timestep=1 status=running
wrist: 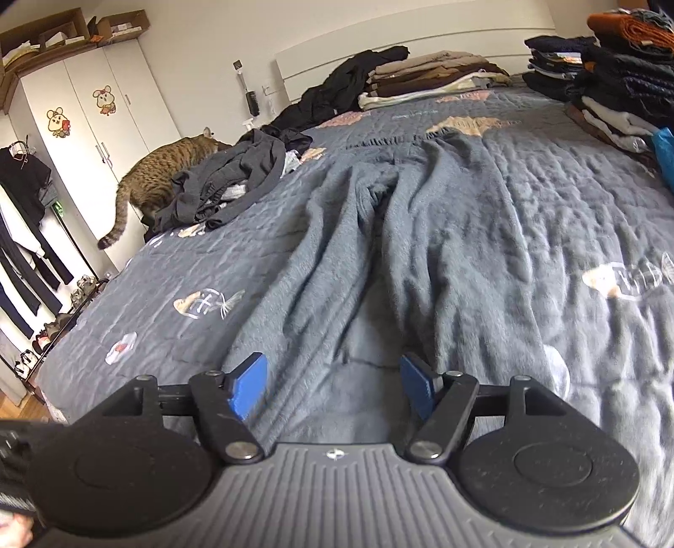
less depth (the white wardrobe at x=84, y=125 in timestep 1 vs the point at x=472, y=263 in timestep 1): The point at x=472, y=263 in timestep 1
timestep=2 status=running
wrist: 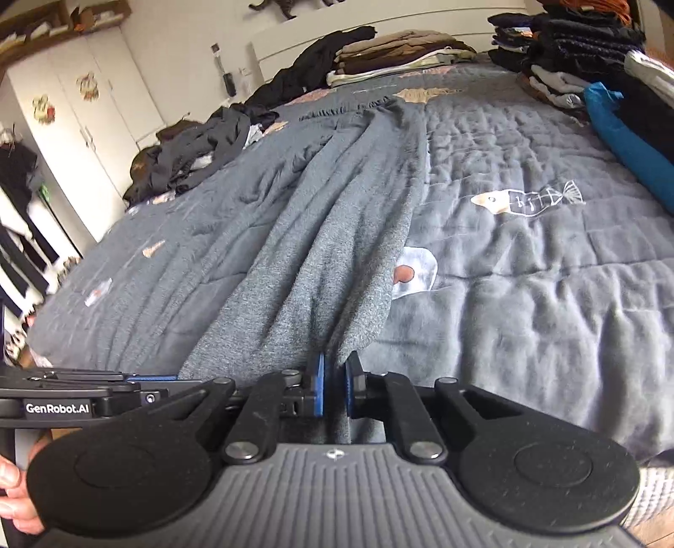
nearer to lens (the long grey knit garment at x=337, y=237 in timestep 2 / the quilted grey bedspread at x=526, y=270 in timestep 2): The quilted grey bedspread
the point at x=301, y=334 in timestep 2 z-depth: 20.5 cm
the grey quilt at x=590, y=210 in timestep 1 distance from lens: 29.8 cm
